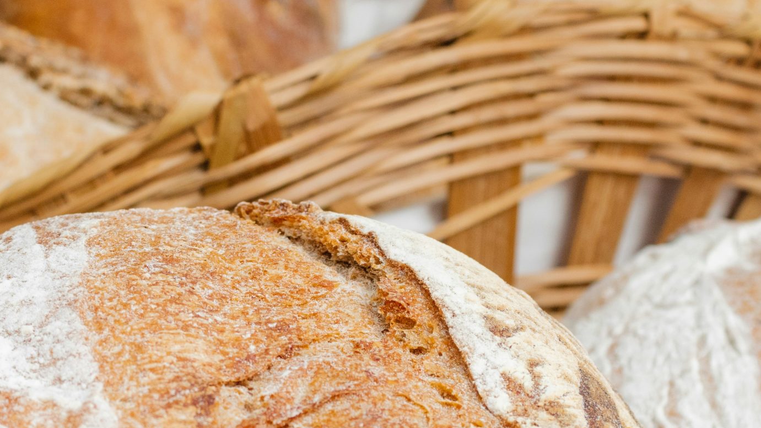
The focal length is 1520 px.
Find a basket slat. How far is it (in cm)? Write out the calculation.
Position in the image: (602, 218)
Edges: (584, 263), (620, 173)
Span in the image = √((620 − 584)² + (263 − 173)²) = 97 px
Actual span ≈ 4.8 cm
Distance = focal length × actual span ÷ span in the image = 1520 × 4.8 ÷ 97 = 75.2 cm
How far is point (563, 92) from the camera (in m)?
0.711
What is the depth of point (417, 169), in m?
0.687
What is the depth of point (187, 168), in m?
0.628
